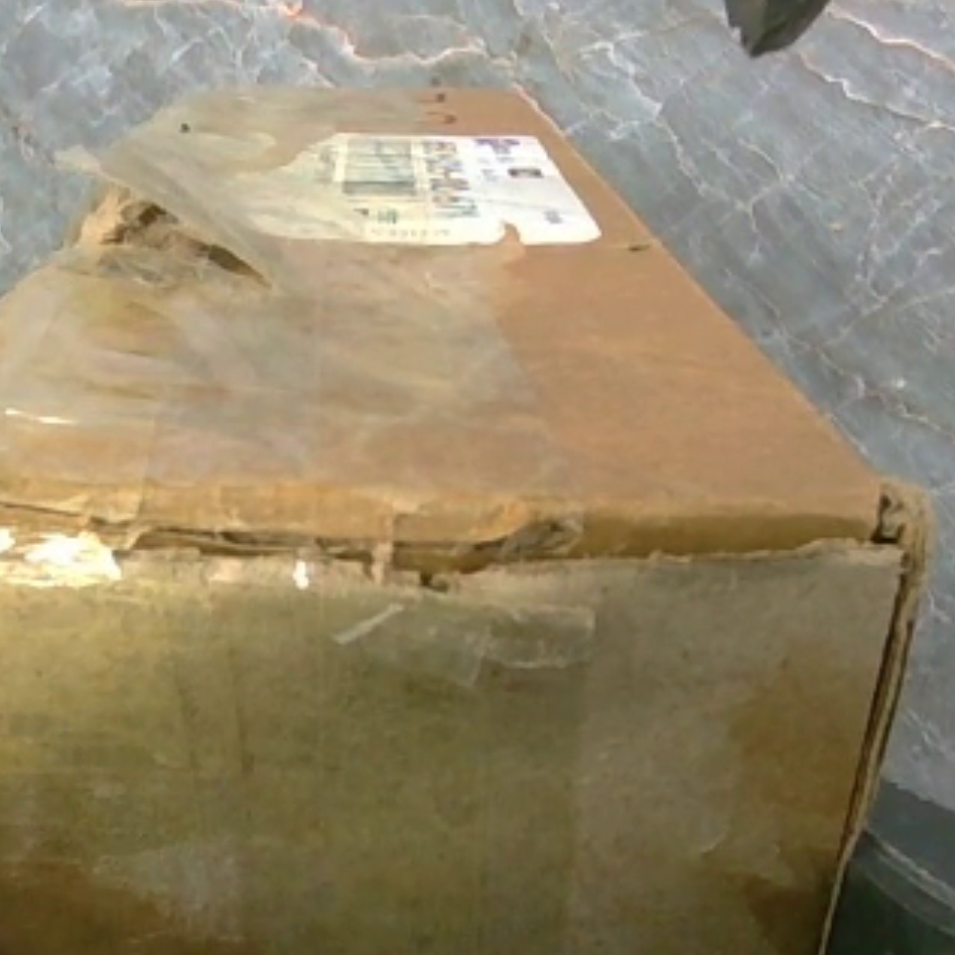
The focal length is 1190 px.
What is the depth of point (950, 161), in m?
0.308
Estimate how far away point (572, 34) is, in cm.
35.5
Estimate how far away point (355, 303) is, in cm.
11.3
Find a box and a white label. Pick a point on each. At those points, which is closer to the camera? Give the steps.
Box: pixel (364, 630), depth ≈ 7.5 cm
White label: pixel (391, 185), depth ≈ 16.1 cm
Depths: 7.5 < 16.1
Answer: box
